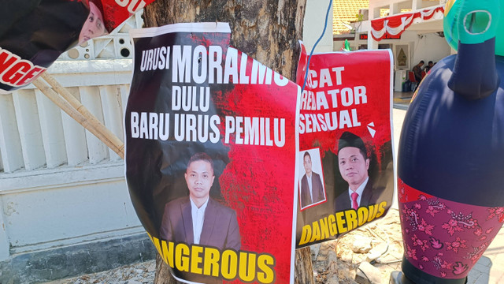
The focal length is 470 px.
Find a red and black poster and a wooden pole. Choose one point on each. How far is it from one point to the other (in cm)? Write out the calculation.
Red and black poster: at (343, 143), depth ≈ 137.4 cm
Wooden pole: at (79, 113), depth ≈ 152.3 cm
Offset in the image plane ≈ 83.5 cm
Depth offset = 152.3 - 137.4 = 14.9 cm
Distance = sqrt(offset in the image plane^2 + depth offset^2) = sqrt(83.5^2 + 14.9^2) = 84.8 cm
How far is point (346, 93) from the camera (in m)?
1.37
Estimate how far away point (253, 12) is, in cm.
117.2
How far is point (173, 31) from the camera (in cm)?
114.0
